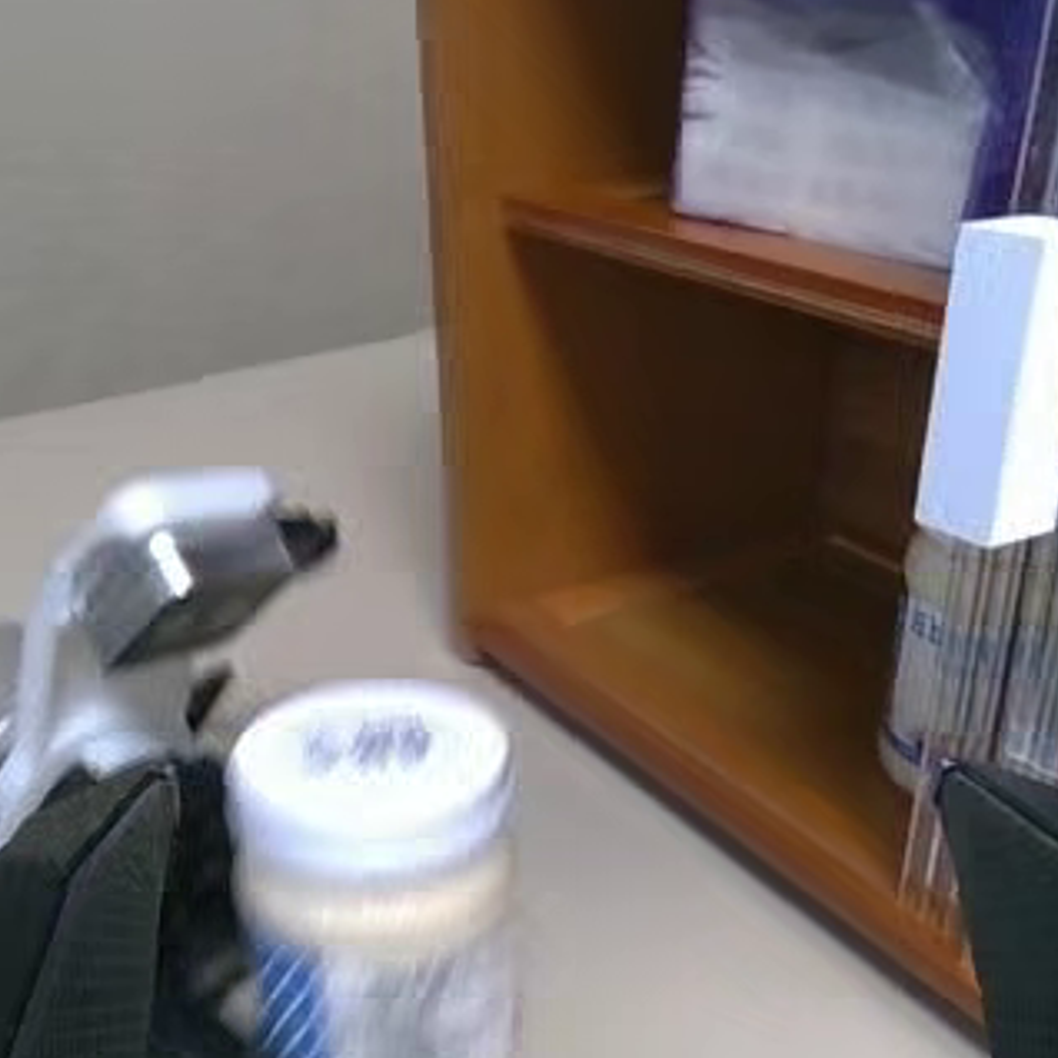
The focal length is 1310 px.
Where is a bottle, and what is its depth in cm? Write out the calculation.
Location: (370, 790)
Endpoints: (248, 931), (511, 924)
Size in the image = sqrt((511 - 248)**2 + (931 - 924)**2) = 263 px
Physical size ~ 5.0 cm
Distance = focal length * physical size / size in the image = 1310 * 5.0 / 263 = 24.9 cm
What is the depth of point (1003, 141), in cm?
27.3
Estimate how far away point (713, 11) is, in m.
0.321
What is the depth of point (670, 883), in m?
0.376
